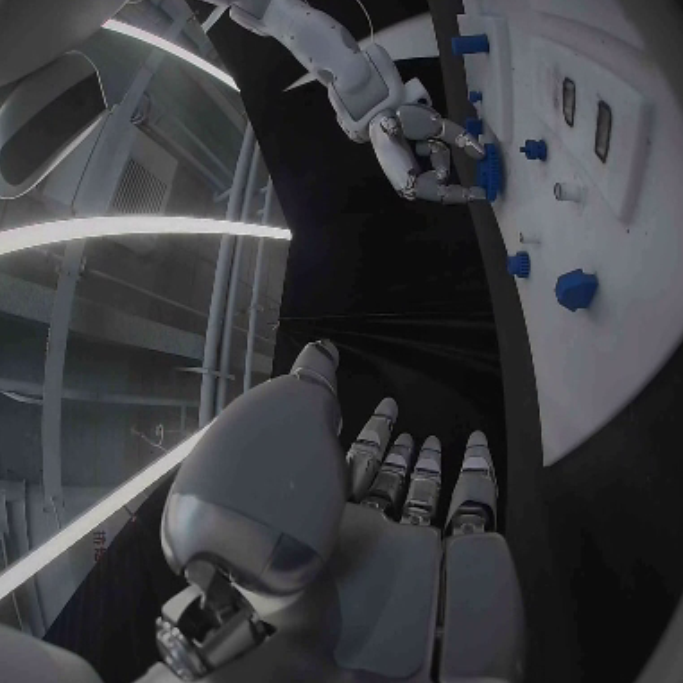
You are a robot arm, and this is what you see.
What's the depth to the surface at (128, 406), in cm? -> ~161 cm.
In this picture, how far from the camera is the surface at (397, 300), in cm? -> ~115 cm.
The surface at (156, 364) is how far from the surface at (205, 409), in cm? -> ~58 cm.
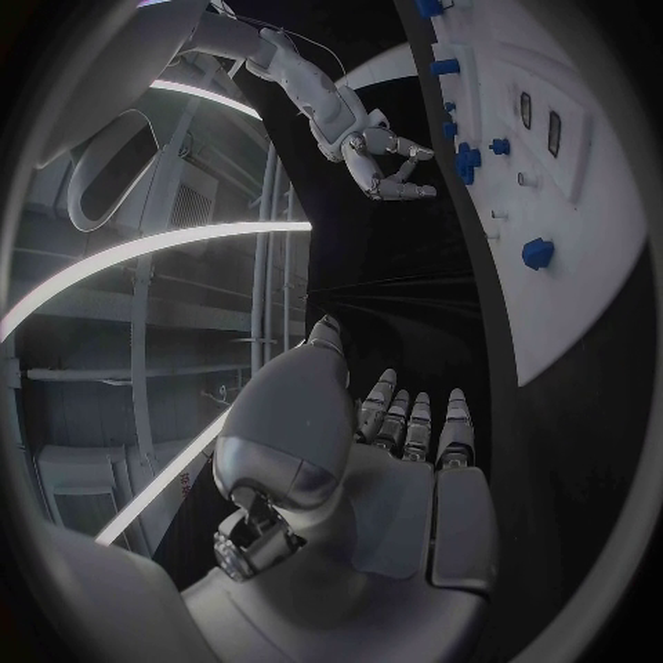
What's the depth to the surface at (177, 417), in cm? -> ~166 cm.
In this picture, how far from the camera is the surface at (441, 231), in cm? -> ~95 cm.
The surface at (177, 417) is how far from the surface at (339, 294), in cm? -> ~218 cm.
